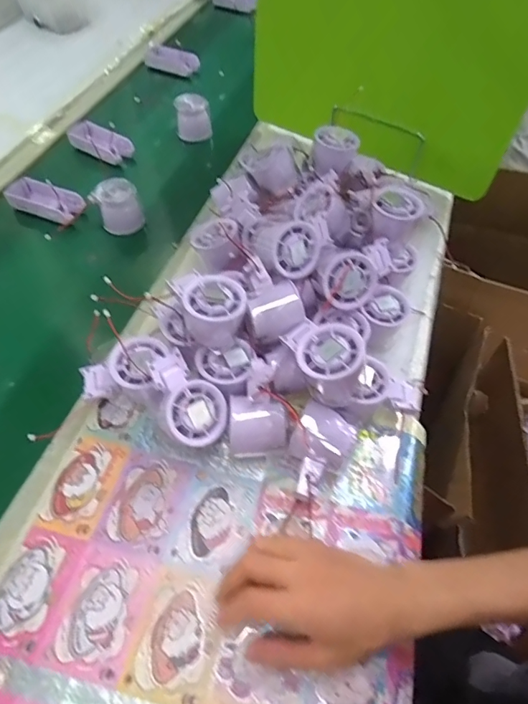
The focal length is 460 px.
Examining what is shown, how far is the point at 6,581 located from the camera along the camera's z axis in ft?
1.24

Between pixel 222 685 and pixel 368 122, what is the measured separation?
0.72 meters

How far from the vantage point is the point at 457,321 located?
80.3cm

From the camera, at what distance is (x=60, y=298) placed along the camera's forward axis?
2.097ft

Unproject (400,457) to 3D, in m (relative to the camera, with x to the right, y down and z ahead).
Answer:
(0.138, 0.106, 0.465)

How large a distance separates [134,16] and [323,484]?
110.9cm

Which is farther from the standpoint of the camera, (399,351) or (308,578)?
(399,351)

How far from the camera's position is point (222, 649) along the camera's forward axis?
36.4cm

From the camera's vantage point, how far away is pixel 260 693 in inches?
13.76

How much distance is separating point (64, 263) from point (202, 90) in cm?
49.3

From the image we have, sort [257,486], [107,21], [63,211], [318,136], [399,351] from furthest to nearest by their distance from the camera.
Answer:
[107,21], [63,211], [318,136], [399,351], [257,486]

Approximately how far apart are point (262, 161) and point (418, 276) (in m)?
0.25

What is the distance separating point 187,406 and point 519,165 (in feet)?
3.09

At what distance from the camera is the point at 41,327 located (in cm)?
62.5

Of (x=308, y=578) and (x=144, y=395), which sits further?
(x=144, y=395)

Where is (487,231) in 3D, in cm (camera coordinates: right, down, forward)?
(51.6, -27.9, 106.9)

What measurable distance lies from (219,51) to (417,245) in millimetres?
667

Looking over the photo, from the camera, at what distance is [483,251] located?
114.3cm

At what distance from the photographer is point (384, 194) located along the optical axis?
520 mm

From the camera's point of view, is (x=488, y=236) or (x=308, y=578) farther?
(x=488, y=236)

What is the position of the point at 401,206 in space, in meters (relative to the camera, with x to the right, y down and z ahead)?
(0.153, -0.162, 0.514)

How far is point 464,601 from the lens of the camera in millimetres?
341

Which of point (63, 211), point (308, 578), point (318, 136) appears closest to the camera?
point (308, 578)
